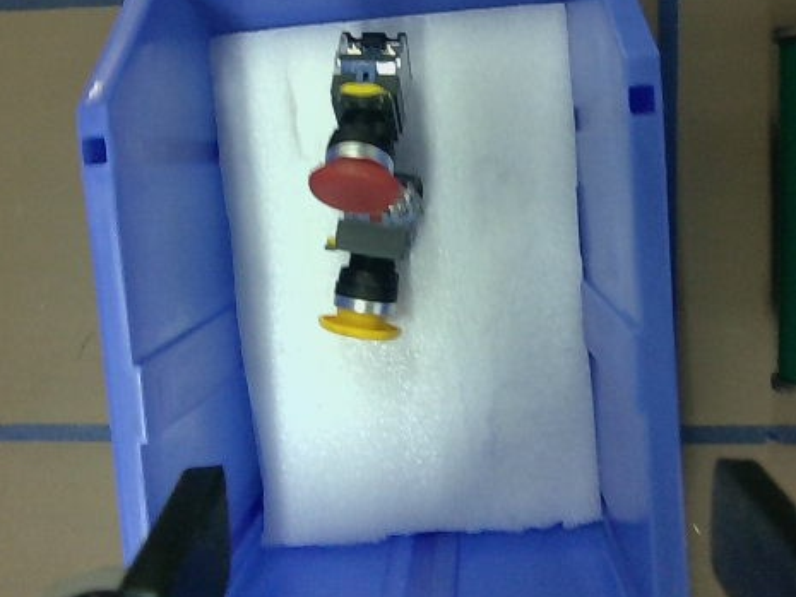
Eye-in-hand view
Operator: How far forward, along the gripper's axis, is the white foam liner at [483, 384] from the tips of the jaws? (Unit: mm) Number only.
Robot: 268
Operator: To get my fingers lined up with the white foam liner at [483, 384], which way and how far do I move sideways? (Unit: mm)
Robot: 30 right
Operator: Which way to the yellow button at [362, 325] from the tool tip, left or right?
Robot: left
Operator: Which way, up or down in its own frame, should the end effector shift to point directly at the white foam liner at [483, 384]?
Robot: down
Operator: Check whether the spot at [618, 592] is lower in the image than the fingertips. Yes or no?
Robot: Yes
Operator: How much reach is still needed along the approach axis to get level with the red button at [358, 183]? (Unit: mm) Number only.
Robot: 231
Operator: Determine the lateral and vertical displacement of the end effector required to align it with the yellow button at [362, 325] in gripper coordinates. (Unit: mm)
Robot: 35 left / 36 down
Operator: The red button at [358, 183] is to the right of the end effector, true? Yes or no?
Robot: No
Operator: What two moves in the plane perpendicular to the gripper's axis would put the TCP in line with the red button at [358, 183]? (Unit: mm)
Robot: 35 left / 39 up
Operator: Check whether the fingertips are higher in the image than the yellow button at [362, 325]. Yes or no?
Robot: No
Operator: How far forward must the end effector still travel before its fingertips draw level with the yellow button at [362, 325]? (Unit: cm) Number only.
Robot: 24.4
